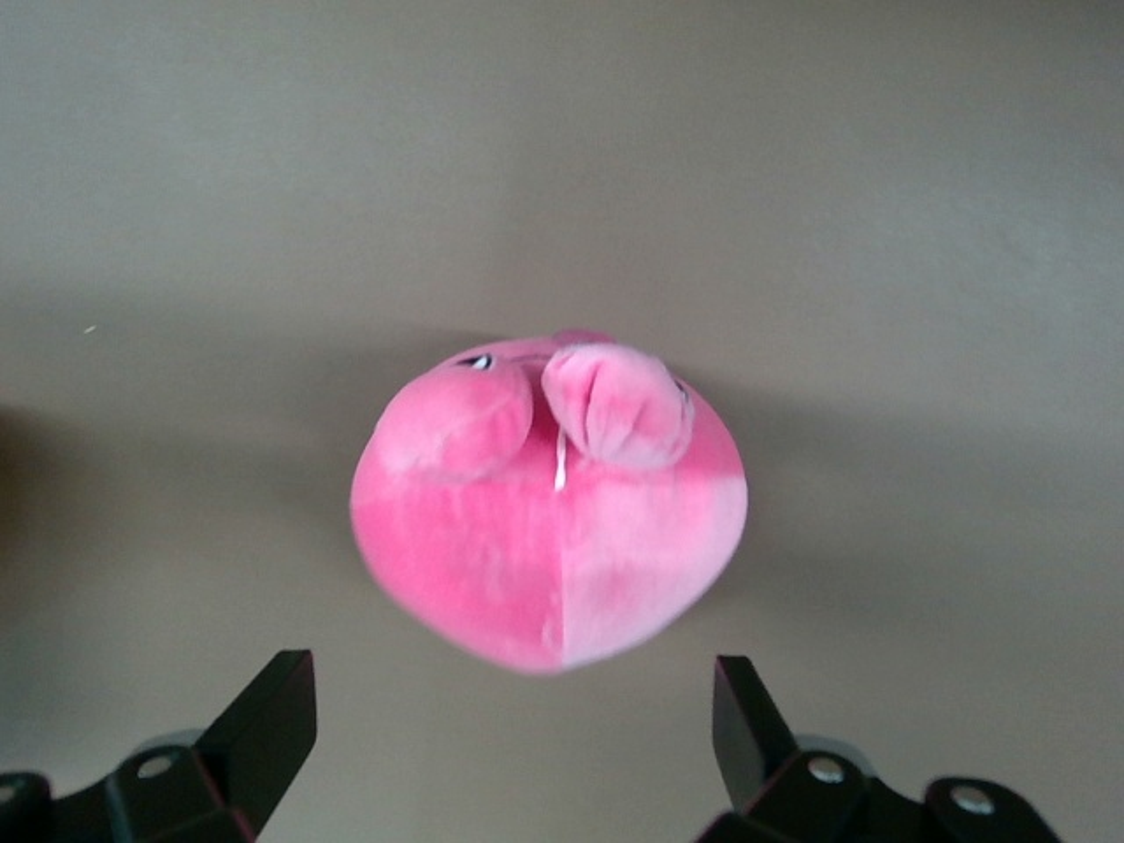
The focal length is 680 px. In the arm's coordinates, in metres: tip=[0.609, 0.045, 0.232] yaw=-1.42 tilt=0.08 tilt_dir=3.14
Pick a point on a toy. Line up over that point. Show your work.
Toy: at (548, 490)
Going straight down, the gripper lands at: (538, 532)
Error right in the picture ≈ 0.005 m
Error up in the picture ≈ 0.017 m
Picture right, in the arm's axes = (cos(yaw), sin(yaw)) = (cos(-1.42), sin(-1.42)) = (0.150, -0.989)
Picture up, in the arm's axes = (-sin(yaw), cos(yaw)) = (0.989, 0.150)
Move = error right × picture right + error up × picture up = 0.005 × (0.150, -0.989) + 0.017 × (0.989, 0.150) = (0.018, -0.002) m
Target = tip + move = (0.609, 0.045) + (0.018, -0.002) = (0.627, 0.043) m
Length of the move = √(0.018² + (-0.002)²) = 0.018 m
Lined up already (within 0.02 m)? 0.018 < 0.02, so yes
